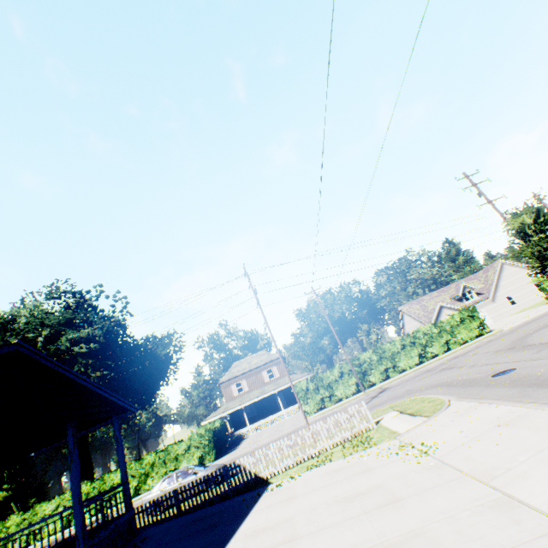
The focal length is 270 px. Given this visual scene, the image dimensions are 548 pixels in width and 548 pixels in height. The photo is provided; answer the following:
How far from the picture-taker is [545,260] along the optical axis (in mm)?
15352

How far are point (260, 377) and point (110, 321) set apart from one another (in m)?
31.3

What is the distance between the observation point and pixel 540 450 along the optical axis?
19.2 feet

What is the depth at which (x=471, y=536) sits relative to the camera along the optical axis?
4.39 metres

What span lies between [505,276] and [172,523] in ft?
169

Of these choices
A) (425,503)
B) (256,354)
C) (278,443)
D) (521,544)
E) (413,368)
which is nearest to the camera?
(521,544)

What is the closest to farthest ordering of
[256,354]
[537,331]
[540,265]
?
[540,265] → [537,331] → [256,354]

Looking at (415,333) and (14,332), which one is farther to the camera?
(14,332)

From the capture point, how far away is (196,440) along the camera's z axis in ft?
88.4

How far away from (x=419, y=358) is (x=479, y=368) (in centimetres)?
1561

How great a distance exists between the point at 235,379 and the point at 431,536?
39441mm

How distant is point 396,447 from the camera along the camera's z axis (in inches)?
379

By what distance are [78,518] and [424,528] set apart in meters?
9.45

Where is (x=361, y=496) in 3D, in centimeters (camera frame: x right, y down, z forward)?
(223, 565, 697)

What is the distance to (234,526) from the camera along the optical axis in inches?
306

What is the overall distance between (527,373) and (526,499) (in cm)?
880

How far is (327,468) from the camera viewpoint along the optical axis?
389 inches

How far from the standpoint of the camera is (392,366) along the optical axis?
30594 millimetres

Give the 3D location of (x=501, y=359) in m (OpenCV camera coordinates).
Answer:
(13.07, 4.90, 15.76)

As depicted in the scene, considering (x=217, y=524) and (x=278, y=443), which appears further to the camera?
(x=278, y=443)

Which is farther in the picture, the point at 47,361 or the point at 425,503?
the point at 47,361

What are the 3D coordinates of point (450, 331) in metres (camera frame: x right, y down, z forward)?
(20.51, 6.70, 31.78)

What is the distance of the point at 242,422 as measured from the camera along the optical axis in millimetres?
39219
